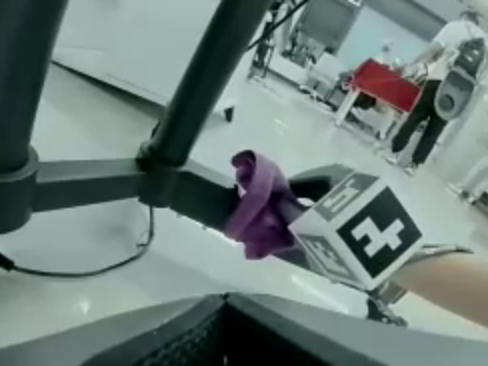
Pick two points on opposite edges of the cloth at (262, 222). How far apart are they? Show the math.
Actual size ≈ 12.6 cm
Endpoints: (258, 258), (270, 160)
Size in pixels = √((270 − 258)² + (258 − 160)²) = 99 px
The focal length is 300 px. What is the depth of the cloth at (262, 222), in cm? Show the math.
Distance from the camera = focal length × actual size ÷ size in pixels = 300 × 12.6 ÷ 99 = 38.2 cm
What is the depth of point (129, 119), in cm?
74.7
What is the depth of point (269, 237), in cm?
36.0
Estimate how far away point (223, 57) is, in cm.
31.4
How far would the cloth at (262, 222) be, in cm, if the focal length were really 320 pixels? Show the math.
Distance from the camera = focal length × actual size ÷ size in pixels = 320 × 12.6 ÷ 99 = 40.7 cm
